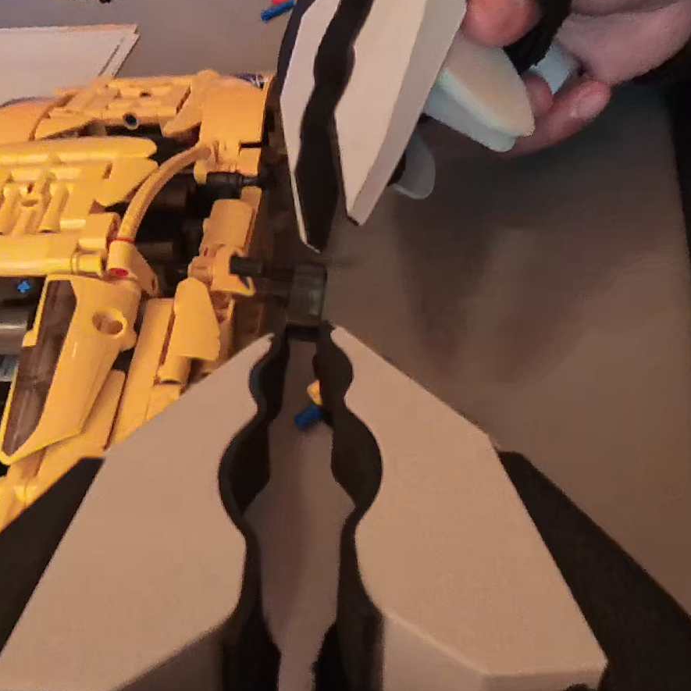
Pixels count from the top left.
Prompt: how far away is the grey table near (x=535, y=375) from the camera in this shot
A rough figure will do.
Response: Approx. 22 cm

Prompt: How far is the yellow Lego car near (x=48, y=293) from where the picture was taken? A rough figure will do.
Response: Approx. 17 cm

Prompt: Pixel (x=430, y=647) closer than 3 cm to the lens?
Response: No

